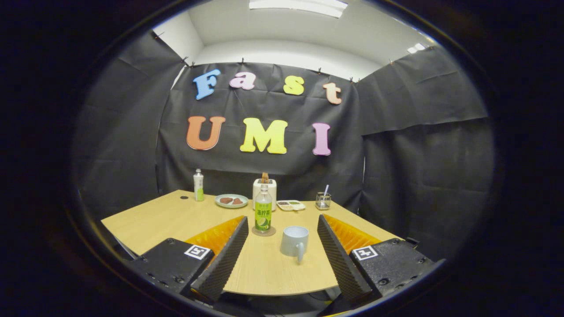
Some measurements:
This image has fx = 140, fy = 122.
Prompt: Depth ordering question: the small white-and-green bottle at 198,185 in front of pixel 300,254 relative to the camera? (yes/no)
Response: No.

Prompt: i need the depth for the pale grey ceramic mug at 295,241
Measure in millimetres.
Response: ~320 mm.

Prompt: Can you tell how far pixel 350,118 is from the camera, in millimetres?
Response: ~1151 mm.

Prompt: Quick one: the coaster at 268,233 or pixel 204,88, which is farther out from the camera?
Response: Pixel 204,88.

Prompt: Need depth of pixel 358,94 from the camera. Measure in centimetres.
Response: ~115 cm.

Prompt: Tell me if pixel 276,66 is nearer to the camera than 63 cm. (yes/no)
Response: No.

